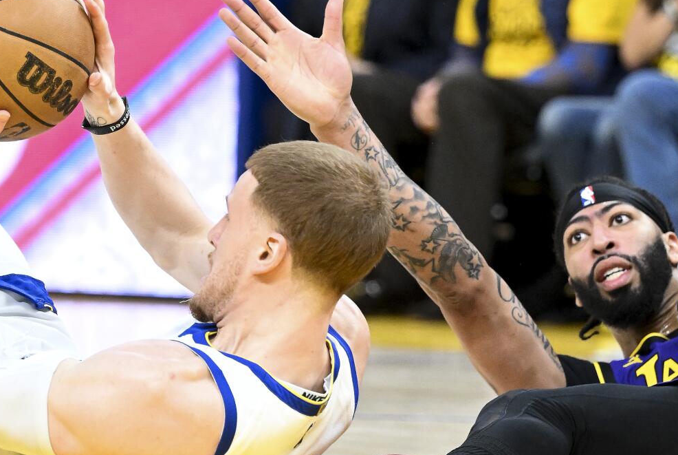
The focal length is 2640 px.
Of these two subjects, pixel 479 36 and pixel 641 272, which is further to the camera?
pixel 479 36

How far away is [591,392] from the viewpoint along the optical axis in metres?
6.06

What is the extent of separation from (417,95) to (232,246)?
1142cm

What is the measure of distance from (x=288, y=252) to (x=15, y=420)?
26.3 inches

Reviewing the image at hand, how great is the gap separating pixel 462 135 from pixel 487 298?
9096mm

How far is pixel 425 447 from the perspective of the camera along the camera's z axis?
25.6 ft

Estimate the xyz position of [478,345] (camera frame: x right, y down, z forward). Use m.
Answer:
(0.38, 0.32, 7.11)

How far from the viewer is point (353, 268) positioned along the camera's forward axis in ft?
17.1

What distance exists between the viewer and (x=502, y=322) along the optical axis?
7086 mm

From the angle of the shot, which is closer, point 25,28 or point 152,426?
point 152,426

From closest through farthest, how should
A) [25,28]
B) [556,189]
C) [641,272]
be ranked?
[25,28], [641,272], [556,189]

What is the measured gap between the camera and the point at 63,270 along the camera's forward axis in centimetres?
1719

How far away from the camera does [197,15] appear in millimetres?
17131

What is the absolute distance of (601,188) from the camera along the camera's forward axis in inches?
301

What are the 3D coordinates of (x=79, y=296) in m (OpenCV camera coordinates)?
(-1.69, 0.45, 17.16)

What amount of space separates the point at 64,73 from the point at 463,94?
1026 cm

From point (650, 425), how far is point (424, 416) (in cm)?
338

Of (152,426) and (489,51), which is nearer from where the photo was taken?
(152,426)

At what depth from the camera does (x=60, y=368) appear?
4.90 meters

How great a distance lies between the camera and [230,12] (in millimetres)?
6510

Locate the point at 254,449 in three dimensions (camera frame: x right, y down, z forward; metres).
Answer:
(-0.16, 0.42, 5.04)

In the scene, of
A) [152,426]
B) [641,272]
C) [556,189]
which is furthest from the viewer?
[556,189]

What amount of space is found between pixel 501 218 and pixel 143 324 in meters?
4.07
